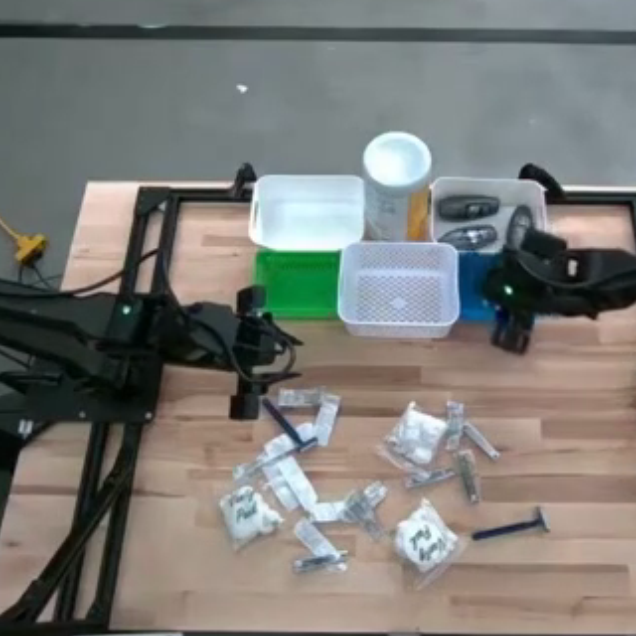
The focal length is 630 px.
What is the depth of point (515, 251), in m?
0.814
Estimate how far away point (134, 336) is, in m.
0.747
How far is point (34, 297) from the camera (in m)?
0.726
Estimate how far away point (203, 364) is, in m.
0.812
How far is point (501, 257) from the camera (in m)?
0.840
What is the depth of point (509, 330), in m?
0.929
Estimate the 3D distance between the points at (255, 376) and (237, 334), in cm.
6.9
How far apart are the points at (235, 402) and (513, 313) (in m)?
0.420
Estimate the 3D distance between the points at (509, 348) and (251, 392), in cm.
37.4
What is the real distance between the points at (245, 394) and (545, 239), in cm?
48.5
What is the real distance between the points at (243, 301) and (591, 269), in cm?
46.0
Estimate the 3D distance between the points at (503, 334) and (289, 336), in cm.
31.1
